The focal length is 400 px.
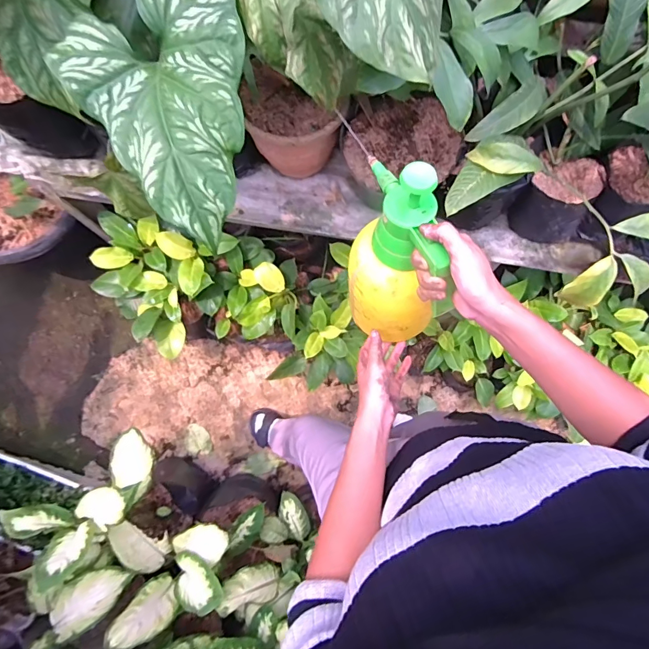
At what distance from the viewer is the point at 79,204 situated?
42.23 inches

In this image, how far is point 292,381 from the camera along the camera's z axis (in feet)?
4.27

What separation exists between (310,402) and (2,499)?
0.79 meters

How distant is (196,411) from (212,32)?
1088mm

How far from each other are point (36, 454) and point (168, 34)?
126.2 centimetres

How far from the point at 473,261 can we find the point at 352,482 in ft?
0.90

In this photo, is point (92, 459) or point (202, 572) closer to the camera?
point (202, 572)

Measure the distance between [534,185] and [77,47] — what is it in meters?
0.73

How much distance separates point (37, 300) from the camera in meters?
1.38

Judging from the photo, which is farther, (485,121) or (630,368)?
(630,368)

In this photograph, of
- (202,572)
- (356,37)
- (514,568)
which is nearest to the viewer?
(514,568)

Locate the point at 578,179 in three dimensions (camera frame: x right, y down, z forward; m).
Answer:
(0.499, -0.285, 0.737)

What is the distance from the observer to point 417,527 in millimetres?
280

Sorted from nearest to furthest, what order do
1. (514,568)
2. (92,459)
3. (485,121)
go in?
(514,568), (485,121), (92,459)

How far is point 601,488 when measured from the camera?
23.9 cm

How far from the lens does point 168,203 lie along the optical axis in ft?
1.34

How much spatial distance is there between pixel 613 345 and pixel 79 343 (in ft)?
5.20

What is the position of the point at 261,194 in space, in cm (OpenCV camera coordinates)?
(-13.9, -29.7, 91.4)

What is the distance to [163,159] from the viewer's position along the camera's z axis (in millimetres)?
400

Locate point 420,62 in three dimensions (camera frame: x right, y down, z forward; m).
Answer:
(0.086, -0.235, 0.342)

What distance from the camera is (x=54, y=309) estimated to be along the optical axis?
1330mm

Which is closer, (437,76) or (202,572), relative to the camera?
(437,76)

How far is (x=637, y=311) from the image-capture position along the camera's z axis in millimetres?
1065
